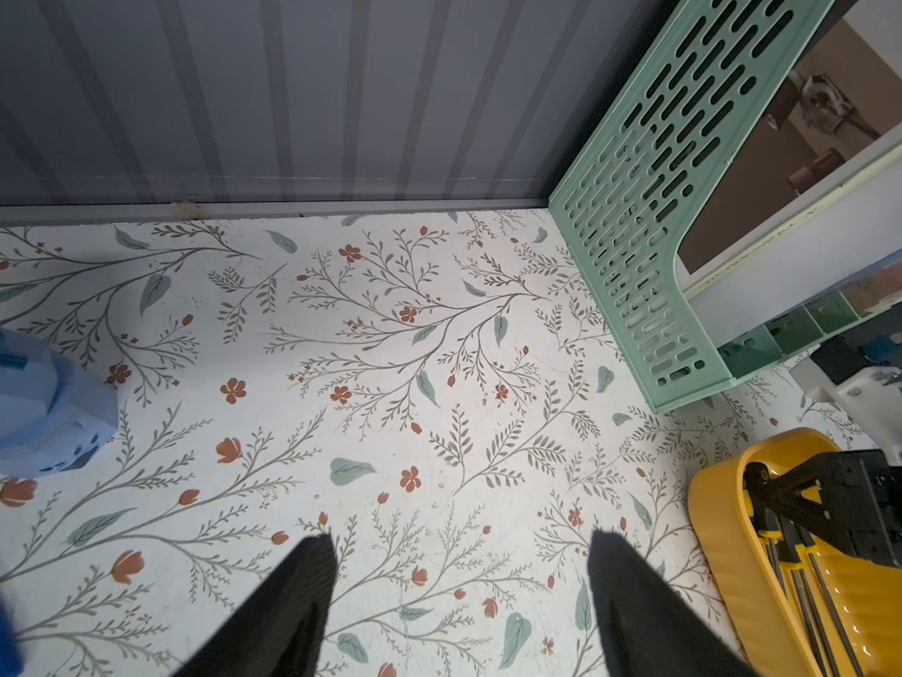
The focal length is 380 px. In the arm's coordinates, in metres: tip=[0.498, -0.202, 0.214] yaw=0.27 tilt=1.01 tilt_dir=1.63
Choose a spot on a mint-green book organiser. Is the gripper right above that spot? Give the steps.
Mint-green book organiser: at (632, 193)
Going straight down, the gripper lands at: (370, 559)
Offset right in the picture ≈ 0.201 m
Offset up in the picture ≈ 0.279 m
Picture right, in the arm's axes = (cos(yaw), sin(yaw)) = (cos(0.27), sin(0.27)) = (0.964, 0.267)
Picture up, in the arm's axes = (-sin(yaw), cos(yaw)) = (-0.267, 0.964)
Move = offset right · picture right + offset up · picture up = 0.201 · (0.964, 0.267) + 0.279 · (-0.267, 0.964) = (0.119, 0.323) m
Goal = tip + move = (0.498, -0.202) + (0.119, 0.323) = (0.617, 0.121) m
Length of the move = √(0.119² + 0.323²) = 0.344 m
Lined up (within 0.02 m)? 0.344 ≥ 0.02, so no
